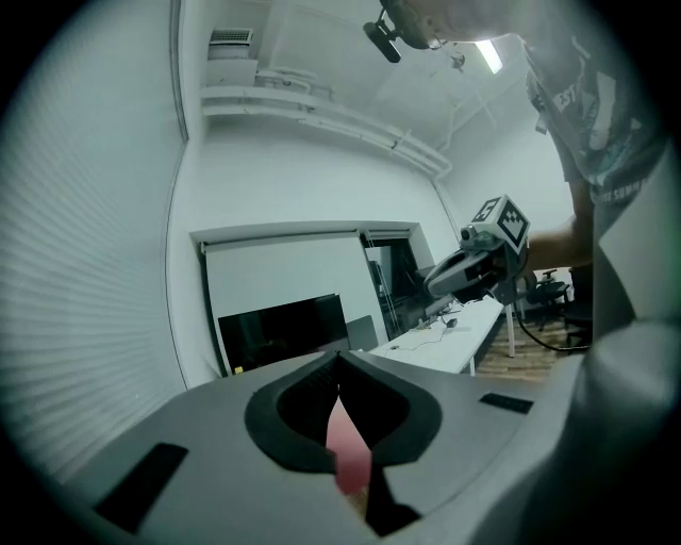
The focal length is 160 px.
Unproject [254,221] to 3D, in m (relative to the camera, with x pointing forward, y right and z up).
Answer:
(0.990, -0.566, 0.346)

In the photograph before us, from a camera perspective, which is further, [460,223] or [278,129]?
[460,223]

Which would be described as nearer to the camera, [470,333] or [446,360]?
[446,360]

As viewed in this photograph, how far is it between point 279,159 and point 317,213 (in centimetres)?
65.1

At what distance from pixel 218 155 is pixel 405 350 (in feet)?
6.689

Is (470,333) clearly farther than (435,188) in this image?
No

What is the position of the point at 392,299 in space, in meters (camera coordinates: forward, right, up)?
(1.651, 0.572, -0.286)

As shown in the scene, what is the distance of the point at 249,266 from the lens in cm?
104.2

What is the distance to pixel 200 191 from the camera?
859 millimetres

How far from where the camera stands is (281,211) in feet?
3.592

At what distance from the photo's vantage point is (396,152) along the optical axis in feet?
5.930

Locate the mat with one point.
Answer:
[348, 449]

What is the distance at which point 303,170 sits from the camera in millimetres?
1287

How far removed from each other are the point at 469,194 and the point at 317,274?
304.7 cm

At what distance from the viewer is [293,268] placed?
1.177 m

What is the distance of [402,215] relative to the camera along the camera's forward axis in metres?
1.732

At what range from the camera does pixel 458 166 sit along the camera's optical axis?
2246mm

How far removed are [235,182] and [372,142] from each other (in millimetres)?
1603
